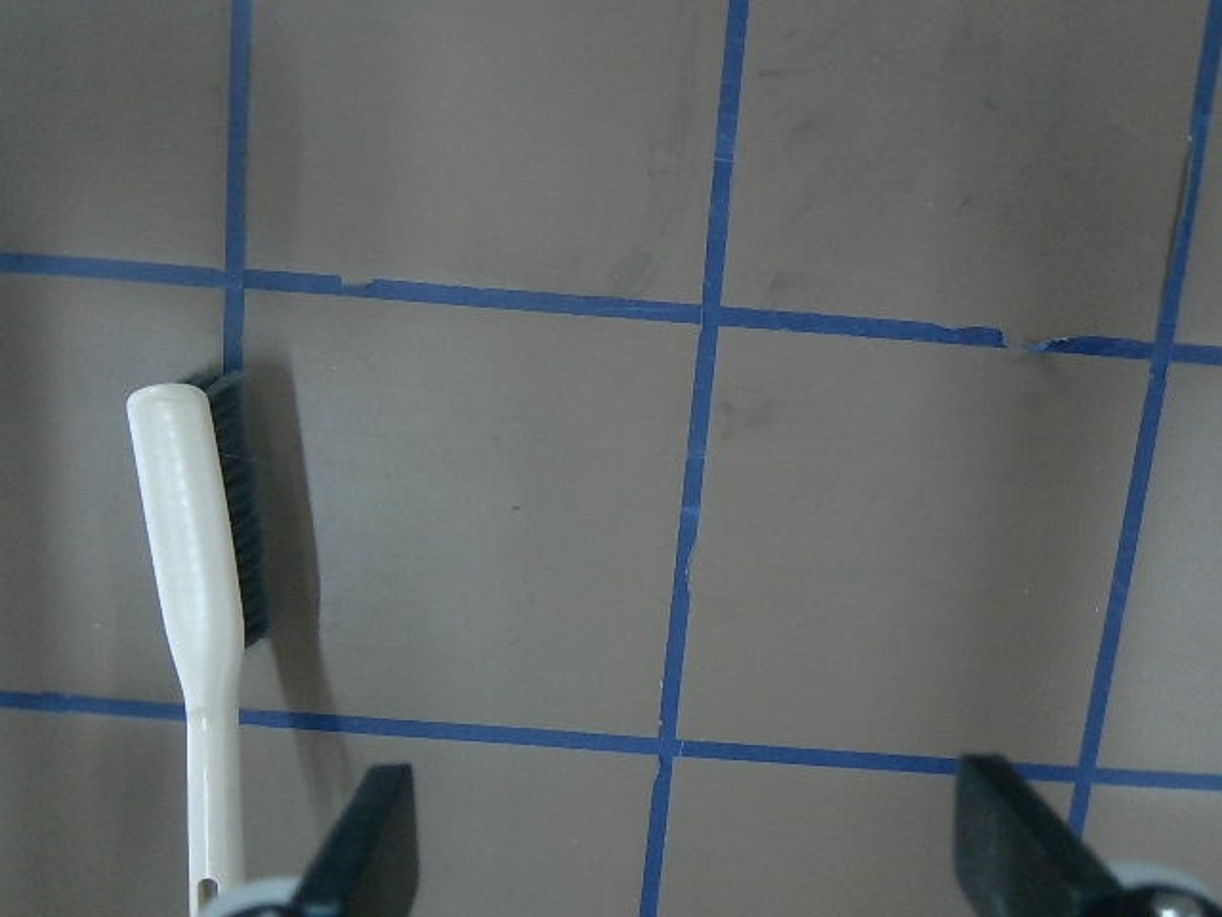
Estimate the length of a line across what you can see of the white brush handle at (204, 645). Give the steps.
Real size ~ 3.3 cm
Endpoints: (173, 650), (243, 641)
Size in pixels = sqrt((243 - 173)**2 + (650 - 641)**2) = 71 px
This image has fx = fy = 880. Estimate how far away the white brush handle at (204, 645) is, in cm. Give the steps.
Depth = focal length * real size / size in pixels = 880 * 3.3 / 71 = 40.9 cm
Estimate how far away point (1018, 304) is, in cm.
45.5
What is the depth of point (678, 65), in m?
0.435
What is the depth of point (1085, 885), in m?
0.109
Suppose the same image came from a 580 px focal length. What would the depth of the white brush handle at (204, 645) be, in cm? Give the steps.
Depth = focal length * real size / size in pixels = 580 * 3.3 / 71 = 27.0 cm
